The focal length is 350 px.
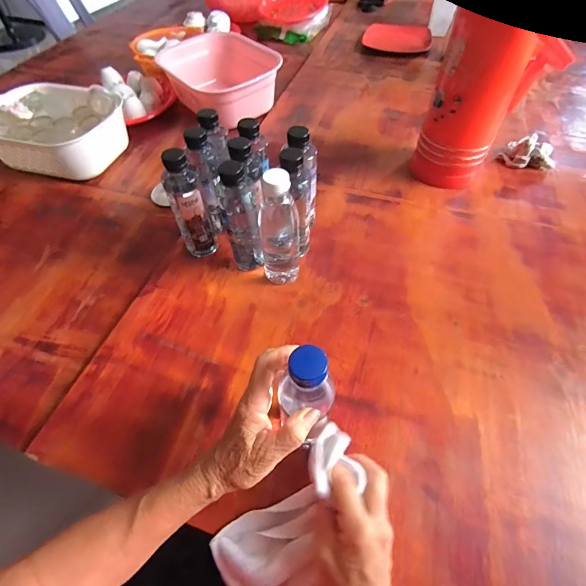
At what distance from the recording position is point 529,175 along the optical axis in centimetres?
69.4

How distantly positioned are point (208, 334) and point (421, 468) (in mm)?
316

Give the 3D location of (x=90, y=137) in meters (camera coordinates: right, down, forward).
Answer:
(-0.397, -0.305, 0.683)

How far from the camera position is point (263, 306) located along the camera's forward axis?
52.6 cm

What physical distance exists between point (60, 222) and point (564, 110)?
1.15 meters

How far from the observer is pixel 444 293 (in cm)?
53.1

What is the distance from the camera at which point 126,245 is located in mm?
631

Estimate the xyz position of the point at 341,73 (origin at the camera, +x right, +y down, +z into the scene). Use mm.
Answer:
(137, -617, 978)

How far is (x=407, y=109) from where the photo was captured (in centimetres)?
86.1

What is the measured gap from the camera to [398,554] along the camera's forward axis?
348 mm

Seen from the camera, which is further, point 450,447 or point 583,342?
point 583,342

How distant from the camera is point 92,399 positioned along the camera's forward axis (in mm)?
446

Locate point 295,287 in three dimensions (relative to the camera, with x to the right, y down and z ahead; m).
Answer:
(0.003, -0.009, 0.546)

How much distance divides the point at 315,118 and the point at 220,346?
2.045ft

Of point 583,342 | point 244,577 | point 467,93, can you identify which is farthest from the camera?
point 467,93

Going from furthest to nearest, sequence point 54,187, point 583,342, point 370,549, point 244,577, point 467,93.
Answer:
point 54,187, point 467,93, point 583,342, point 244,577, point 370,549

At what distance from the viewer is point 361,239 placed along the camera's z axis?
0.60 m

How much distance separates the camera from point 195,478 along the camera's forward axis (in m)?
0.30

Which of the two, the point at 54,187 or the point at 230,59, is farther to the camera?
the point at 230,59

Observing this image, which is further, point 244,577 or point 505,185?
point 505,185

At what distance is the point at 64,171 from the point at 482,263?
2.670 ft

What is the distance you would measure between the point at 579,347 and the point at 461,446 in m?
0.23

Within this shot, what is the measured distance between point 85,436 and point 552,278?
69.6cm
